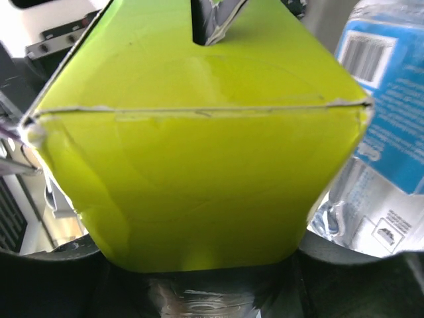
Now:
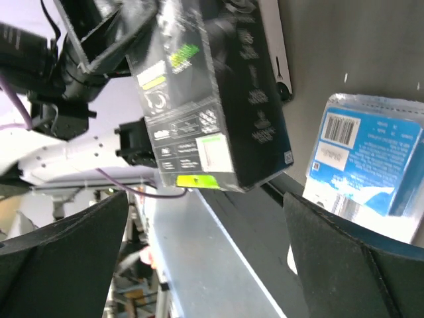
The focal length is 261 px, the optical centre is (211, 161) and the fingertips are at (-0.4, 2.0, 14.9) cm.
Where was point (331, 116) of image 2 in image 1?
[353, 36]
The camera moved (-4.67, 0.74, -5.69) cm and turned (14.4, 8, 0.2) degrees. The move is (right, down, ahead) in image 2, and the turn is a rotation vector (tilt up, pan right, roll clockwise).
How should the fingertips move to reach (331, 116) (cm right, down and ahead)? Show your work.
Same point in image 1: (353, 36)
Lens distortion: small
Without the rotation = (353, 36) rotated by (-14.4, -8, -0.2) degrees = (300, 114)
Parallax in x = 300 - 331 = -31 px
Pixels from centre = 300 - 211 = 89 px
Depth = (focal length * move right - pixels from centre * move ahead) / parallax = (261 * (-4.67) - 89 * (-5.69)) / (-31) = (-1218.87 - (-506.41)) / (-31) = -712.46 / (-31) = 23.0 cm
Right of the camera = (x - centre x) * depth / focal length = (331 - 211) * 23.0 / 261 = 10.6 cm
Down from the camera = (y - centre y) * depth / focal length = (116 - 161) * 23.0 / 261 = -4.0 cm
Offset = (right, down, depth) - fingertips = (10.6, -4.0, 23.0) - (-0.4, 2.0, 14.9) = (11.0, -6.0, 8.1) cm
Would closing now pinch that exact spot? no
